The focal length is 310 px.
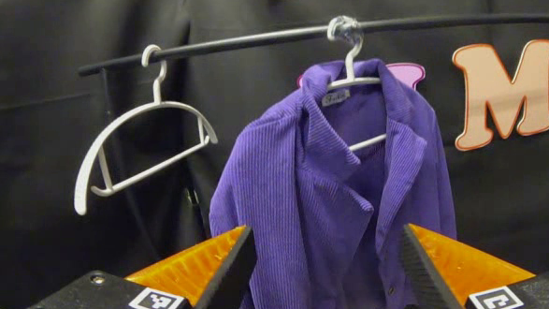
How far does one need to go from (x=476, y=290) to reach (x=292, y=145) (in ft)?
0.748

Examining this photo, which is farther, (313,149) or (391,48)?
(391,48)

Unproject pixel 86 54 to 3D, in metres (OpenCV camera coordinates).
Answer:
(-0.382, -0.190, 0.477)

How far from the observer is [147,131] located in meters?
0.692

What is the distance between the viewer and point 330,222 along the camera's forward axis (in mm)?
316

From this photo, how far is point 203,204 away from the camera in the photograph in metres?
0.839

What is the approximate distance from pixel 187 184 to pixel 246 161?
1.950 ft

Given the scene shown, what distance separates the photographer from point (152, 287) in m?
0.100

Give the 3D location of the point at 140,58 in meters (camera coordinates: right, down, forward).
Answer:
(-0.193, -0.138, 0.370)

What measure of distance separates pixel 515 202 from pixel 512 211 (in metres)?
0.029

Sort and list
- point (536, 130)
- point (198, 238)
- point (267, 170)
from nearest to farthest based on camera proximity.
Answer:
point (267, 170), point (536, 130), point (198, 238)

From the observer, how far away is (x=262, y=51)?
2.255 feet

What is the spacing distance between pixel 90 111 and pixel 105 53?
0.139m

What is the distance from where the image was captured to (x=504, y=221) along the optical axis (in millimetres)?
634

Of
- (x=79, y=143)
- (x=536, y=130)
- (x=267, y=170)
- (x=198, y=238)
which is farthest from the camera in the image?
(x=198, y=238)

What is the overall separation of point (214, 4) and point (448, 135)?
2.323ft

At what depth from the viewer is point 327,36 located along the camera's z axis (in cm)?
33.2

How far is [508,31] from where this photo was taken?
0.501m

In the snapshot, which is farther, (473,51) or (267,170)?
(473,51)

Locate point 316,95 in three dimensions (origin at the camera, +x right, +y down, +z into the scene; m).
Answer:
(0.043, -0.070, 0.302)

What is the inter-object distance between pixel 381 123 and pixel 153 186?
584 millimetres

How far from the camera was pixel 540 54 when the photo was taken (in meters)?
0.487
